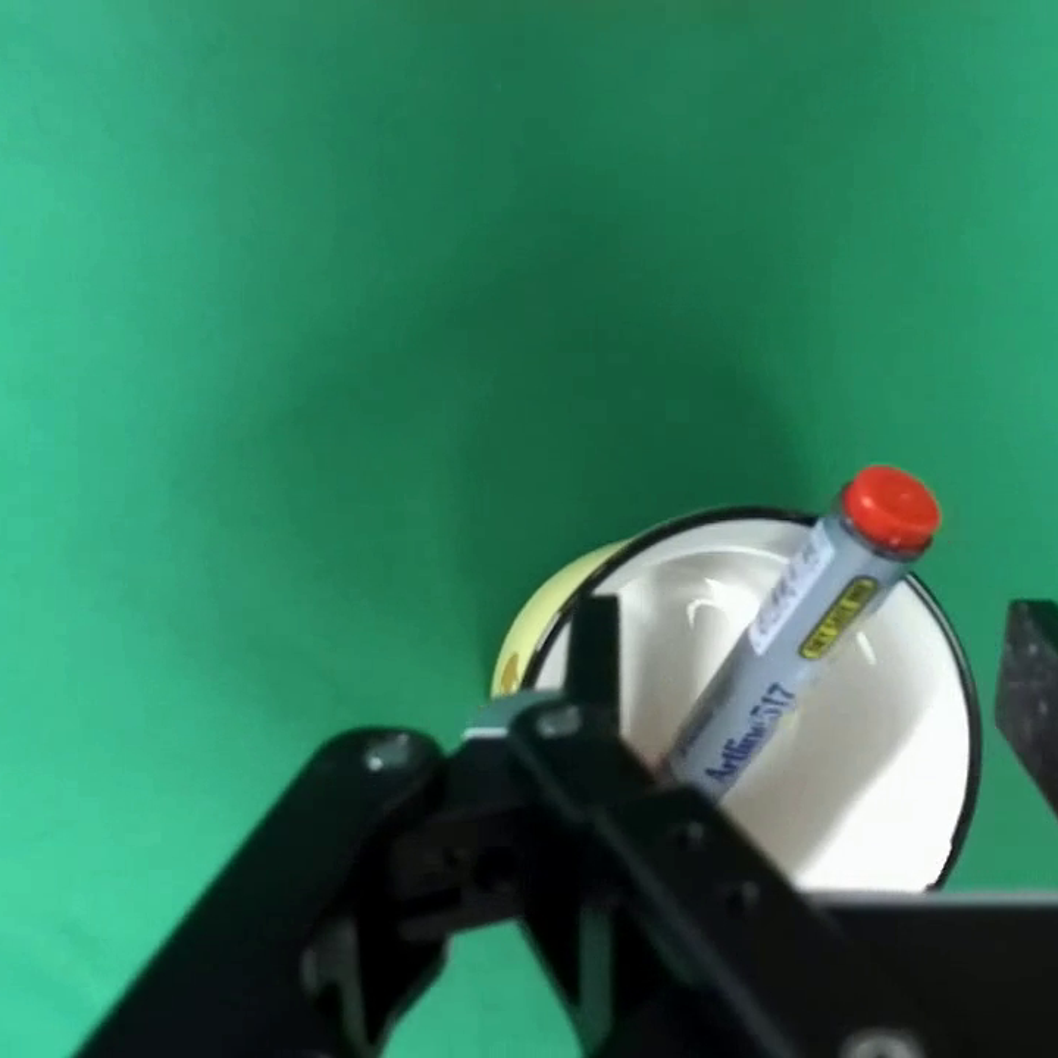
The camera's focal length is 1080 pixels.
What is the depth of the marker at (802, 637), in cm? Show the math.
True size ≈ 1.5 cm
Opposite edges: (762, 605), (829, 659)
Size in the image = sqrt((829 - 762)^2 + (659 - 605)^2) = 86 px
Depth = focal length * true size / size in the image = 1080 * 1.5 / 86 = 18.8 cm
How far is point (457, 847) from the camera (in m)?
0.11
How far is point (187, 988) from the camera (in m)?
0.08
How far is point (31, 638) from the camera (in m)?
0.26
